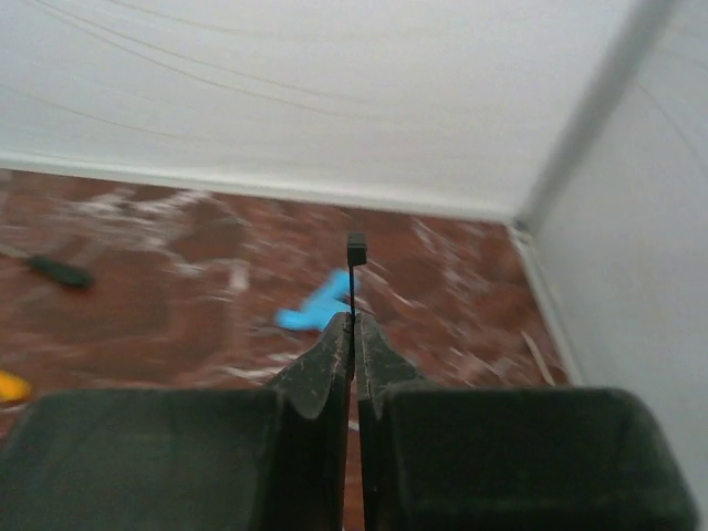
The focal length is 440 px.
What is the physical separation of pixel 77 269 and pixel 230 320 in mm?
169

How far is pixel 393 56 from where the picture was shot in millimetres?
497

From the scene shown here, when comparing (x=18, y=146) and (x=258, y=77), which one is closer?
(x=258, y=77)

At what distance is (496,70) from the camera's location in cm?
51.2

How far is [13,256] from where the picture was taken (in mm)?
463

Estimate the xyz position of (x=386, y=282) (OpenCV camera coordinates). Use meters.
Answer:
(0.036, 0.016, 0.524)

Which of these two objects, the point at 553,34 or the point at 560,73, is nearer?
the point at 553,34

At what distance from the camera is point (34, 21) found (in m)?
0.46

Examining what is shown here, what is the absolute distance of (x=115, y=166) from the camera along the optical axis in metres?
0.58

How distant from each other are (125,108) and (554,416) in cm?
61.8

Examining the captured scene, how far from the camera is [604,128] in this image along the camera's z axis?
0.55m

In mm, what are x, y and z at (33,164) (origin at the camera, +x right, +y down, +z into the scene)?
(-424, -137, 563)

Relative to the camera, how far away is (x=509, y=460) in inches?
1.19

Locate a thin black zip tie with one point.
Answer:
[355, 249]

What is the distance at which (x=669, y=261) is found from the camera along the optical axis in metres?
0.44

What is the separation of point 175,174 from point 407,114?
0.32 metres

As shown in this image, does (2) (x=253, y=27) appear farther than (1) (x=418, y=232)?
No

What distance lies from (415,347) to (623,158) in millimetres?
337
